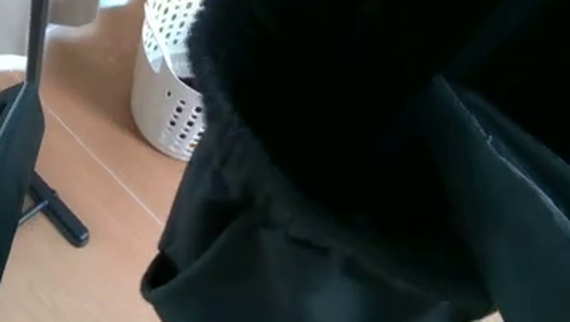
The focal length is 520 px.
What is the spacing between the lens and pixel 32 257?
0.96 meters

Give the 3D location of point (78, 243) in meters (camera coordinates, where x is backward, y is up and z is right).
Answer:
(-1.001, -0.165, -0.413)

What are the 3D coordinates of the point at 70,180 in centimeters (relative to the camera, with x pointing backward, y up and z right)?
(-106.8, -4.4, -46.2)

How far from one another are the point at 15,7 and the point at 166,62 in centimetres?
38.7

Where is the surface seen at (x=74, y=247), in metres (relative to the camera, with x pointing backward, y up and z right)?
(-1.007, -0.176, -0.425)

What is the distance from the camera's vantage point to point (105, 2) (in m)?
1.33

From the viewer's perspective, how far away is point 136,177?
1.14 meters

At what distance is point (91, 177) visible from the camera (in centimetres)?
109.0

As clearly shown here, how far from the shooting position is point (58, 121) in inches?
44.20

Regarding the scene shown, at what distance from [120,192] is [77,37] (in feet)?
1.46

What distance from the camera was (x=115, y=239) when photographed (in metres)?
1.05

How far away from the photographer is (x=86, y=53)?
1.24m

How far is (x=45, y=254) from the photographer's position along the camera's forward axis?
97.9 centimetres

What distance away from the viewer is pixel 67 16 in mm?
1225
